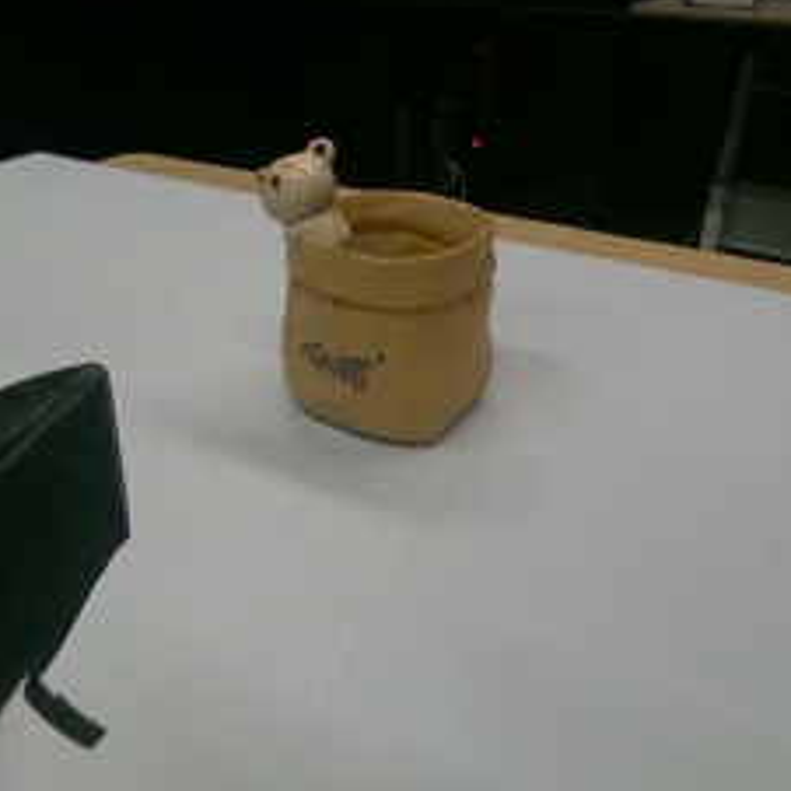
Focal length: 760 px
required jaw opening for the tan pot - 7.4 cm.
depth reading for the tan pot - 26.3 cm.
